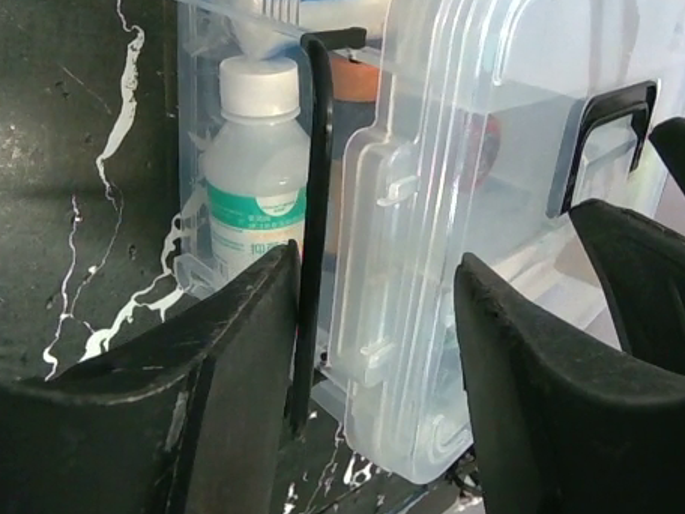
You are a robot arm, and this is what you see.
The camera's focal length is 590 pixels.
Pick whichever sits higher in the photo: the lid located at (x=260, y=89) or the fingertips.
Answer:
The lid located at (x=260, y=89).
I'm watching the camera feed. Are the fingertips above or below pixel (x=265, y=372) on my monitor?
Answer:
Above.
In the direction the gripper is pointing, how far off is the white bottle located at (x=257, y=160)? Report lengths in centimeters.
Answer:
6.2 centimeters.
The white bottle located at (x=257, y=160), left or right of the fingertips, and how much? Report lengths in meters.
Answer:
0.043 meters left.
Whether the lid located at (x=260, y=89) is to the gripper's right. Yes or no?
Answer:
No.
